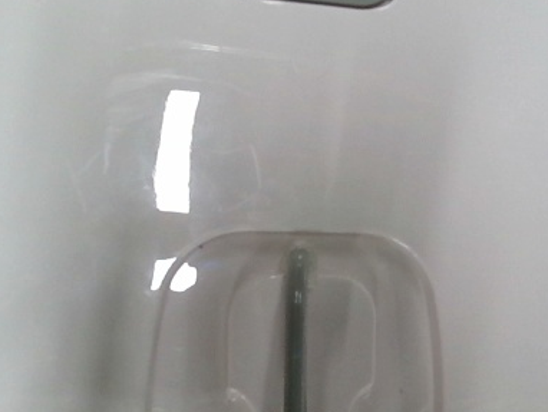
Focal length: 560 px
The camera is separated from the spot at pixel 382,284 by 8.1 in.
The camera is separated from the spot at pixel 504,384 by 7.6 in.
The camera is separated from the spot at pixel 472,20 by 7.4 in.
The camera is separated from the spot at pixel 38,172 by 7.0 in.
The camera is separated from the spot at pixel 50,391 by 7.1 in.
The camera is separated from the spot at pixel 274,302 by 7.8 in.
